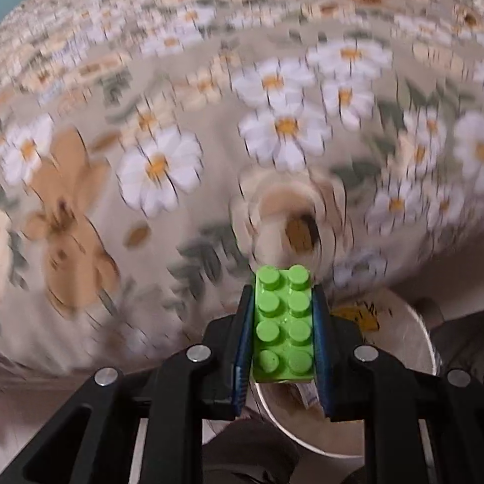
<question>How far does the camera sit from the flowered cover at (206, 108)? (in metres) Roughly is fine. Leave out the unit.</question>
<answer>0.22</answer>
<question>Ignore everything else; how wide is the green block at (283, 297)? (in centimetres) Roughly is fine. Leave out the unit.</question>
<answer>2</answer>
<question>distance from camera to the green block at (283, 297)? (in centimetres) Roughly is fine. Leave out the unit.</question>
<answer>11</answer>
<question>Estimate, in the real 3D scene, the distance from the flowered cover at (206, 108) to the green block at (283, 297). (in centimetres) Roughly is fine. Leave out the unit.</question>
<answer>17</answer>
